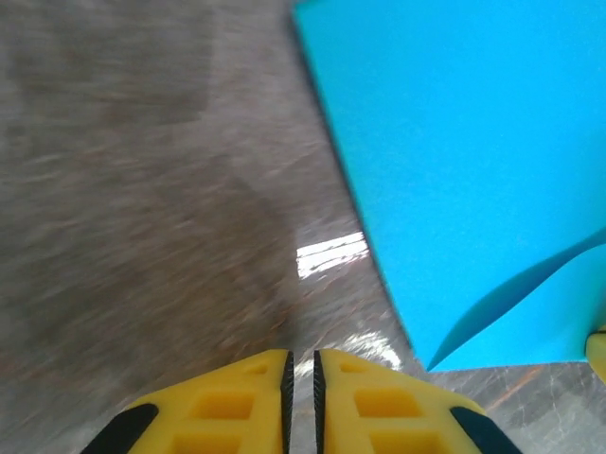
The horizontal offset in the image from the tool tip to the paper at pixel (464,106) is 3.9cm to the right.
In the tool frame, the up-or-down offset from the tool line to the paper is 5.9cm up.
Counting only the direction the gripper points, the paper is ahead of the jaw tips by 2.5cm.
